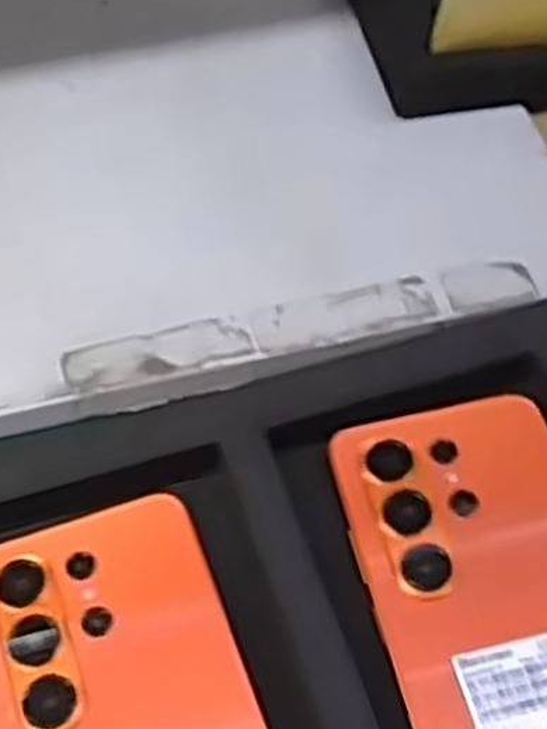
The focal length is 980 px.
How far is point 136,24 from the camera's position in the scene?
0.74 meters

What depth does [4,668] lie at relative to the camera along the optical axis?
11.60 inches

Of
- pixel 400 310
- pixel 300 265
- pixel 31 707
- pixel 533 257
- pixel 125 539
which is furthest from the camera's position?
pixel 300 265

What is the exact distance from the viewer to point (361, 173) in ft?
2.31

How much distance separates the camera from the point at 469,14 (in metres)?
0.58

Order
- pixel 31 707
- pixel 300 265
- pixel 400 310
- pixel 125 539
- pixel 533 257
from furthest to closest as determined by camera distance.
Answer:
pixel 300 265
pixel 533 257
pixel 400 310
pixel 125 539
pixel 31 707

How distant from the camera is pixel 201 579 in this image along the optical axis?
314 mm

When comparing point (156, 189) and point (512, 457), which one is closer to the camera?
point (512, 457)

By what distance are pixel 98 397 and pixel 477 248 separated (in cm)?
28.9

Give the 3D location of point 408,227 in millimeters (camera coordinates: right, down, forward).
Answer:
(94, -95, 694)

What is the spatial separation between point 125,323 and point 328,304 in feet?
0.89

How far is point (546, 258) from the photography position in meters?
0.62

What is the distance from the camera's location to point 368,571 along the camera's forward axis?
317mm

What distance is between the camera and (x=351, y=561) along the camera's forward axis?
320mm

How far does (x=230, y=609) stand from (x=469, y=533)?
82 millimetres

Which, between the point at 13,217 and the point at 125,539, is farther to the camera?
the point at 13,217

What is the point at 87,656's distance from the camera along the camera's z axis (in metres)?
0.30

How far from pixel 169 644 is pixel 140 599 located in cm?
1.7

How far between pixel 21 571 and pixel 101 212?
0.49 meters

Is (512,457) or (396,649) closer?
(396,649)

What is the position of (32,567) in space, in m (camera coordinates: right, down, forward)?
(-0.078, 0.065, 0.312)

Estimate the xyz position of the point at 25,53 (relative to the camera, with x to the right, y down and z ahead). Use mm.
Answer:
(-189, -237, 749)

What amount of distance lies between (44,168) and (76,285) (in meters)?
0.09
